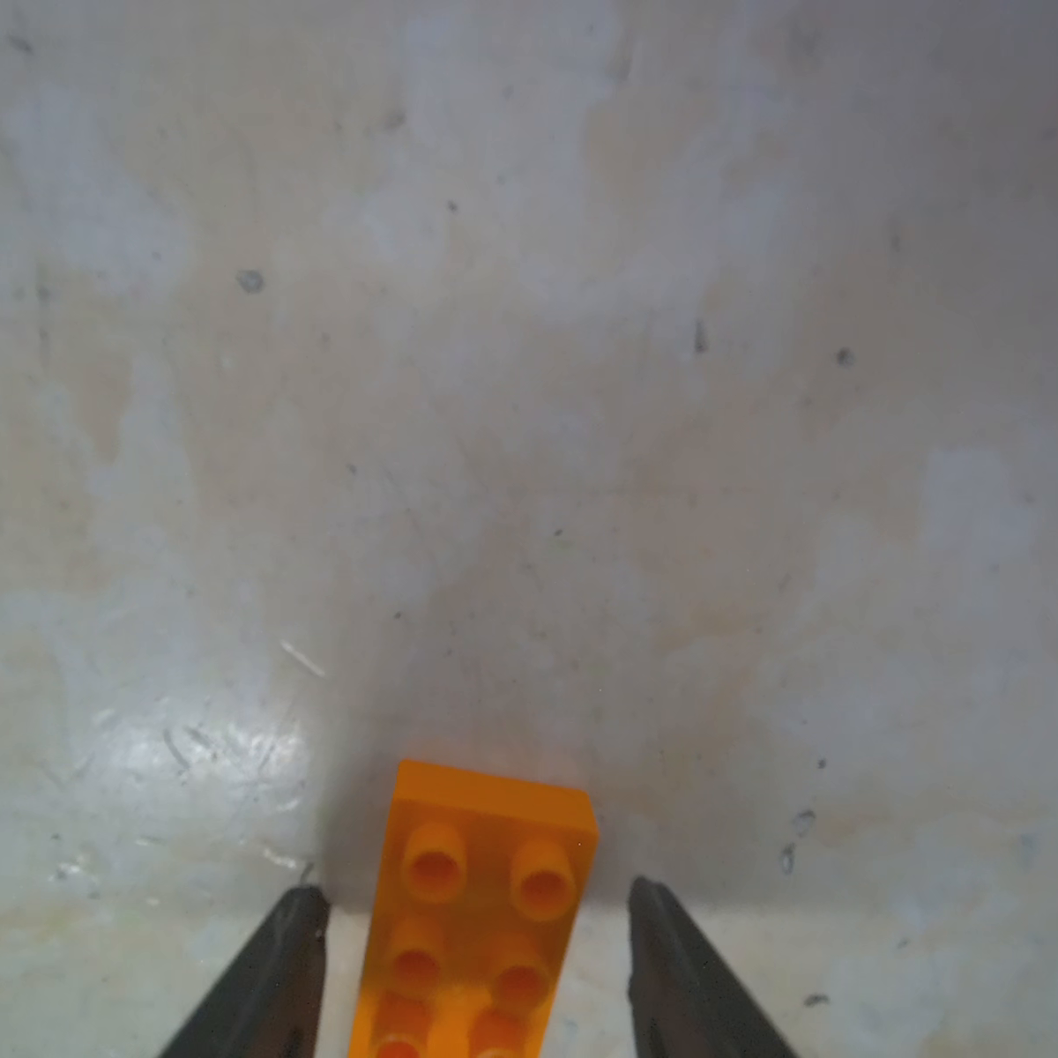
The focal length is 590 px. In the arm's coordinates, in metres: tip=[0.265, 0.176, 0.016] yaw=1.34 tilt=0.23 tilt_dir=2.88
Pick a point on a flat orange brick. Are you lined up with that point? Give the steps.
Flat orange brick: at (494, 825)
Spot straight below the gripper: (484, 901)
Gap right in the picture ≈ 0.001 m
Gap up in the picture ≈ 0.016 m
Picture right, in the arm's axes = (cos(yaw), sin(yaw)) = (cos(1.34), sin(1.34)) = (0.229, 0.973)
Picture up, in the arm's axes = (-sin(yaw), cos(yaw)) = (-0.973, 0.229)
Move = gap right × picture right + gap up × picture up = 0.001 × (0.229, 0.973) + 0.016 × (-0.973, 0.229) = (-0.015, 0.005) m
Goal = tip + move = (0.265, 0.176) + (-0.015, 0.005) = (0.250, 0.181) m
Length of the move = √((-0.015)² + 0.005²) = 0.016 m
Lined up (within 0.02 m)? 0.016 < 0.02, so yes
